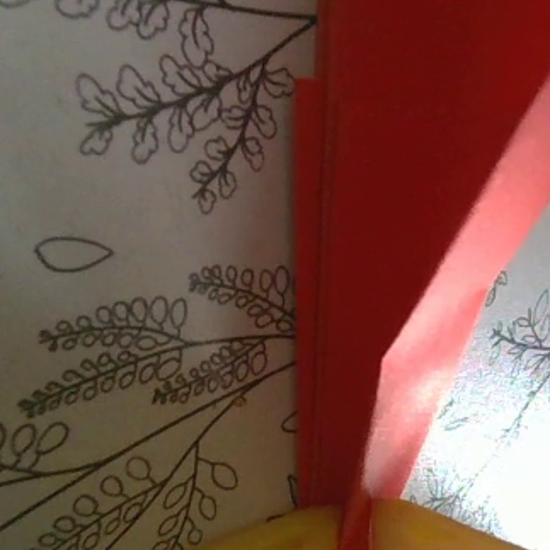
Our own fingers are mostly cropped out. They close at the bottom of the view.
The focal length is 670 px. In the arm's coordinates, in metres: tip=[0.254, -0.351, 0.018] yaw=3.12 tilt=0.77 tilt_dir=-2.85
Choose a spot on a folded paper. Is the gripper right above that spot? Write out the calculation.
Folded paper: pixel (441, 84)
Going straight down, the gripper lands at: (341, 524)
Error right in the picture ≈ 0.002 m
Error up in the picture ≈ 0.060 m
Picture right, in the arm's axes = (cos(yaw), sin(yaw)) = (cos(3.12), sin(3.12)) = (-1.000, 0.022)
Picture up, in the arm's axes = (-sin(yaw), cos(yaw)) = (-0.022, -1.000)
Move = error right · picture right + error up · picture up = 0.002 · (-1.000, 0.022) + 0.060 · (-0.022, -1.000) = (-0.003, -0.060) m
New position = tip + move = (0.254, -0.351) + (-0.003, -0.060) = (0.251, -0.411) m
Distance to move = √((-0.003)² + (-0.060)²) = 0.060 m
Lined up (within 0.02 m)? 0.060 ≥ 0.02, so no
